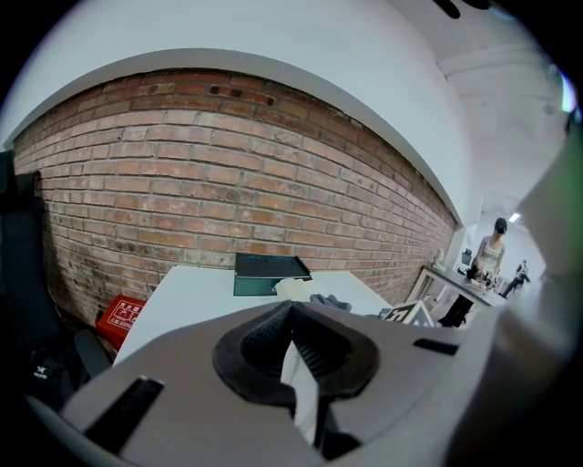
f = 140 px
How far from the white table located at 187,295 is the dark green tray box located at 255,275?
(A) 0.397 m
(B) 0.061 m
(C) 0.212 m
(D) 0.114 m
C
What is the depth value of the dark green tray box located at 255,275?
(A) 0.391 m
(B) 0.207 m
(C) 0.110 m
A
